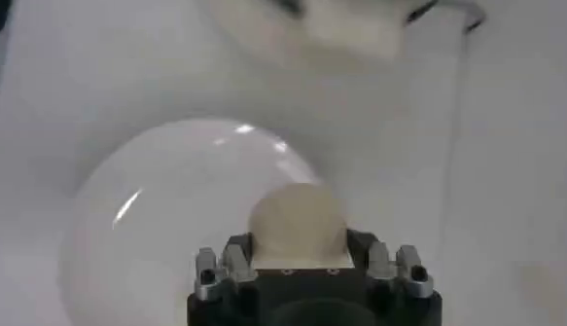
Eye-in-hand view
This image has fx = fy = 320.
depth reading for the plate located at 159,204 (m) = 0.377
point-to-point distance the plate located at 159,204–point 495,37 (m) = 0.586
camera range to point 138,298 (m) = 0.373
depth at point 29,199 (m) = 0.342
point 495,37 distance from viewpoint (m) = 0.533
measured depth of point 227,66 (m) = 0.408
